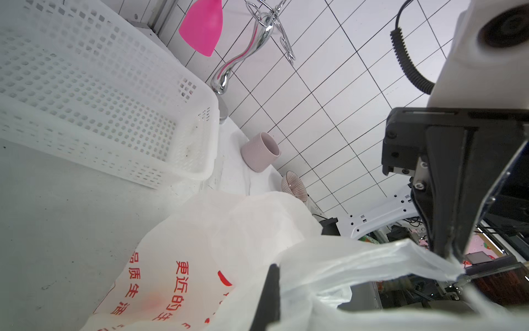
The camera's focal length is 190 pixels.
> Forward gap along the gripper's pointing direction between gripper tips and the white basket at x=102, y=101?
284 millimetres
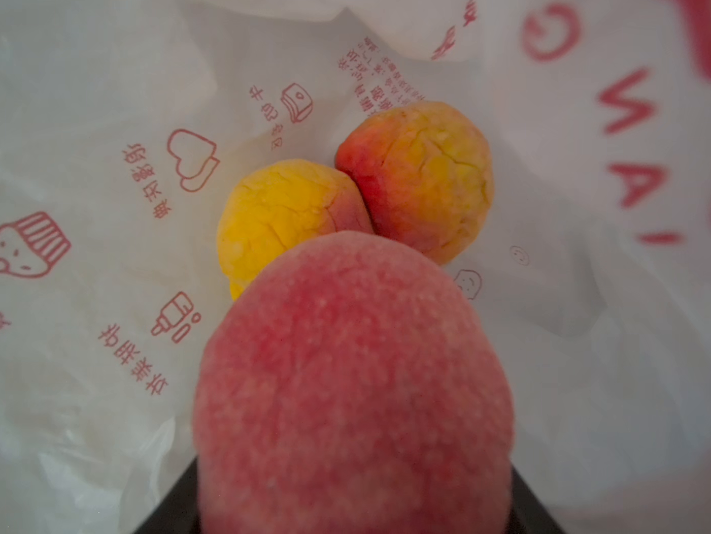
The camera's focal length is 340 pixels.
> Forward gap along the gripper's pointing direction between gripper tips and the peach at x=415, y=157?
68 millimetres
